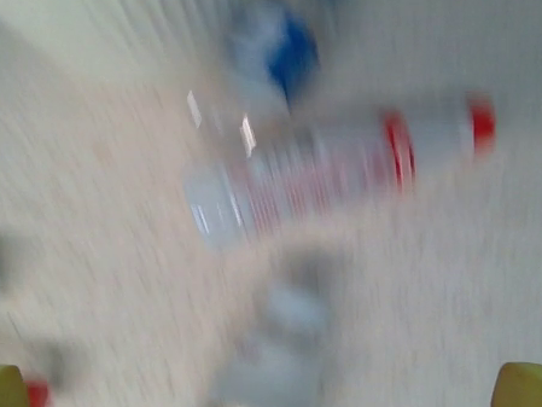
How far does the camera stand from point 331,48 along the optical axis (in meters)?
0.362

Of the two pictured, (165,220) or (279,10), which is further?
(165,220)

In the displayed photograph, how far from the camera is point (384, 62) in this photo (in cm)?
35.5

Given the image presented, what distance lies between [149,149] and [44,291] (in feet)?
0.428

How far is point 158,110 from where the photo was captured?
36.3 cm

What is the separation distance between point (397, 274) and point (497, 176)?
97 millimetres

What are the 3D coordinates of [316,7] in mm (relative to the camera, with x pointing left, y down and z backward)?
(-35, -152, -370)

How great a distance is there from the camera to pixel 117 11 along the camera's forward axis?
0.235 m

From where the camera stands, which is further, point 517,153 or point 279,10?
point 517,153

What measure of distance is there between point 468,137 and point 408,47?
0.300ft

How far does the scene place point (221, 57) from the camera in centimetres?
32.8

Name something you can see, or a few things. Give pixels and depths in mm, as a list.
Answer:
- red-capped bottle [334,167]: 284 mm

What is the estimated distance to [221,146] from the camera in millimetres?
351

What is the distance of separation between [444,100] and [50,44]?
0.263m

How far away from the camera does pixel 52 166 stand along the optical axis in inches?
14.18

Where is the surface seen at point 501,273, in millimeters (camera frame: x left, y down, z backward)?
(-151, 46, -314)

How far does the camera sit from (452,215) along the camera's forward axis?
32.5 centimetres

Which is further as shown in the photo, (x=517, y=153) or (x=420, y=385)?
(x=517, y=153)
